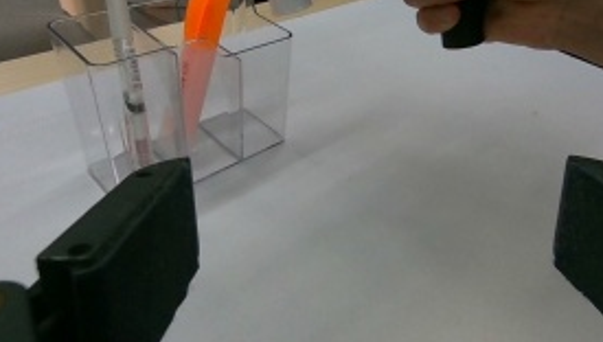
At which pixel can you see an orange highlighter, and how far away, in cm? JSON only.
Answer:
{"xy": [202, 51], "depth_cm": 26.7}

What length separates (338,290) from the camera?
263 mm

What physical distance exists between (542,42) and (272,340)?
20.2cm

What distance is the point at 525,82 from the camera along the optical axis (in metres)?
0.471

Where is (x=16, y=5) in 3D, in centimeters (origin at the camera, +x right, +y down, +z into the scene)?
(-121.8, -71.3, 210.3)

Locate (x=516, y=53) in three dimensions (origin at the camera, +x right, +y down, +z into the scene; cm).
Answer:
(24.8, -13.5, 52.5)

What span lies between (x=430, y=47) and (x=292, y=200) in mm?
300

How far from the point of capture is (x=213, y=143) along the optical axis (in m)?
0.311

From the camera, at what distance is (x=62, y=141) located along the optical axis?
0.347 meters

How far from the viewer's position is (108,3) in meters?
0.274

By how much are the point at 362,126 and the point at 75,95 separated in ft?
0.693

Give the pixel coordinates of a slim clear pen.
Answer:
(119, 27)

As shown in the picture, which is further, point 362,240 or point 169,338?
point 362,240

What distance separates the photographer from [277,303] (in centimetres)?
25.5

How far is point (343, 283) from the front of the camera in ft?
0.875

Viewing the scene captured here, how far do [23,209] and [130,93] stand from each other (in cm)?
10.9

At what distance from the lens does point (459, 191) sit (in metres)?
0.332

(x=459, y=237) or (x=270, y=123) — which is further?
(x=270, y=123)

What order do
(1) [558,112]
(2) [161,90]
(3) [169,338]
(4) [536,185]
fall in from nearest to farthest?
(3) [169,338] < (2) [161,90] < (4) [536,185] < (1) [558,112]
